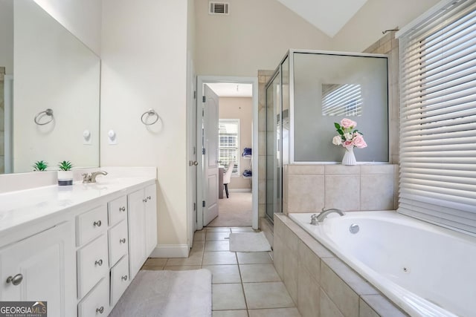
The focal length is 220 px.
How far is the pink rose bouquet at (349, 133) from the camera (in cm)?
193.8
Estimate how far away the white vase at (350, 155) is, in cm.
197.5
